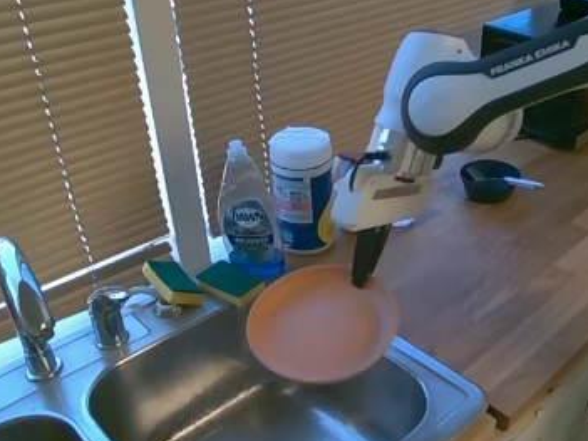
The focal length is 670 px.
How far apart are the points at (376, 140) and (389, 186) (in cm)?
6.3
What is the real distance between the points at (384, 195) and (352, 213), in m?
0.07
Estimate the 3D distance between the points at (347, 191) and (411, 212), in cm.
15.8
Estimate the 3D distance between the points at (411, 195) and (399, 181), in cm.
6.5
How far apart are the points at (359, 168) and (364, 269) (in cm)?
17.0
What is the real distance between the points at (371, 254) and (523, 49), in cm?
35.0
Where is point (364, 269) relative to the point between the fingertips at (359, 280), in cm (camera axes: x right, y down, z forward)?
0.7, -1.8, -1.9
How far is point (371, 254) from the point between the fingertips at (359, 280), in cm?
5.1
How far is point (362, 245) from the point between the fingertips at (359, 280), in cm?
5.8
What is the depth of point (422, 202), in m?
0.97
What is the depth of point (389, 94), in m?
0.84
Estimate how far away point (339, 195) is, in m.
0.82
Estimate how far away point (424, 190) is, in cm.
95.7
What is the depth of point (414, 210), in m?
0.95
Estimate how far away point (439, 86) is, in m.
0.71
